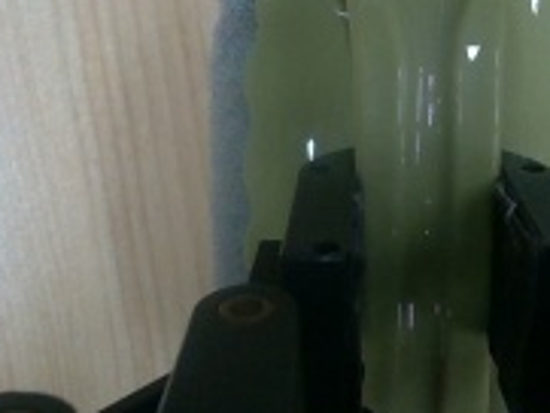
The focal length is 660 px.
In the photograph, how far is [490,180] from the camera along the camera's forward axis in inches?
3.48

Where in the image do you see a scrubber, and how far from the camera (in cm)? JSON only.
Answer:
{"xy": [420, 13], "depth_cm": 8.7}

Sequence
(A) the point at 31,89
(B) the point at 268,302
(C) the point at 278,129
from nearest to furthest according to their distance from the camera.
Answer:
(B) the point at 268,302 → (C) the point at 278,129 → (A) the point at 31,89

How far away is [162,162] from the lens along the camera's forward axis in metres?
0.18

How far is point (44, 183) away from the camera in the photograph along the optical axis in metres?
0.17

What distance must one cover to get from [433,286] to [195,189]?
0.329ft

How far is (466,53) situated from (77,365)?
13.4 cm

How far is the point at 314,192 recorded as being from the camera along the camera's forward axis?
8.8 cm

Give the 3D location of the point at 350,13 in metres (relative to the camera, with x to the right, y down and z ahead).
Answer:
(0.011, -0.026, 0.089)

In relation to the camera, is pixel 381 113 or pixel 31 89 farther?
pixel 31 89

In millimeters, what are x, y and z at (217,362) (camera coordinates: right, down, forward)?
(-5, 15, 66)

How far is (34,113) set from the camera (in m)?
0.17

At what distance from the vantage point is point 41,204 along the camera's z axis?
17.1cm

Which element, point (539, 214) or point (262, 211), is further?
point (262, 211)

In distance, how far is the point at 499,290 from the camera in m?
0.09

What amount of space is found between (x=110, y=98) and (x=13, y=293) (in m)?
0.05

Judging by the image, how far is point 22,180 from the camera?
0.17 m

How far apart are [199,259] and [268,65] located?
0.301 ft
